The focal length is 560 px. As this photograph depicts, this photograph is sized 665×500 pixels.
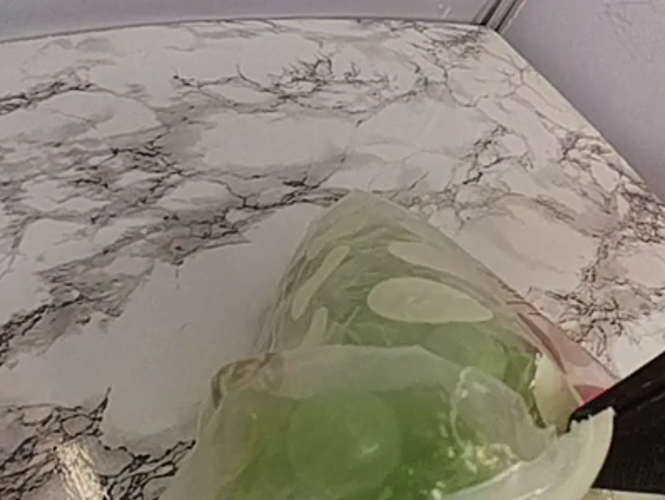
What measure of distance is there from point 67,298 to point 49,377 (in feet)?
0.138

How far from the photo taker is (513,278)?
378 millimetres

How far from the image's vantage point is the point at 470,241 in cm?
38.7

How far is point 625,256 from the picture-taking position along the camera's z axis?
459 mm

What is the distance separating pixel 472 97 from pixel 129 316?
0.398 m

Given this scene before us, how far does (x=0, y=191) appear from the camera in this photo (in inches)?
10.77

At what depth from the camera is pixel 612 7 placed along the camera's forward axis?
588mm

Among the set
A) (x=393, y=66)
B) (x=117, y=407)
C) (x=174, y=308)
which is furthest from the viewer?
(x=393, y=66)

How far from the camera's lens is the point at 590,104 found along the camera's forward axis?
0.644 metres

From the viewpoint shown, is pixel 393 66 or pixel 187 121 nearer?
pixel 187 121

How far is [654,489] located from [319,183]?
0.951 feet

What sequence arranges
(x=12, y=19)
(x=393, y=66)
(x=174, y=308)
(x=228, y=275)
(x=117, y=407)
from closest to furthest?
1. (x=117, y=407)
2. (x=174, y=308)
3. (x=228, y=275)
4. (x=12, y=19)
5. (x=393, y=66)

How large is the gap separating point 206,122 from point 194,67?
0.064 m

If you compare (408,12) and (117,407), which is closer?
(117,407)

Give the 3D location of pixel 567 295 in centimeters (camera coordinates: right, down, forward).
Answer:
(17.3, 3.3, 39.1)

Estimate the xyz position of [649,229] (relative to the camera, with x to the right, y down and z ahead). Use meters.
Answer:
(0.321, -0.021, 0.510)

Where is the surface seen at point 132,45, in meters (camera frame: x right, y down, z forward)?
(-0.152, -0.153, 0.390)

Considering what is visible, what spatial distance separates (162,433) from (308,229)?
14.9cm

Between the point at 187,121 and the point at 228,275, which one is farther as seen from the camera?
the point at 187,121

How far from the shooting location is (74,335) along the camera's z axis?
0.243 meters

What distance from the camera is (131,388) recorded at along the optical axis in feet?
0.781

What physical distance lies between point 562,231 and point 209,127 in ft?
0.949

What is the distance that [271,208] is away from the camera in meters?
0.338
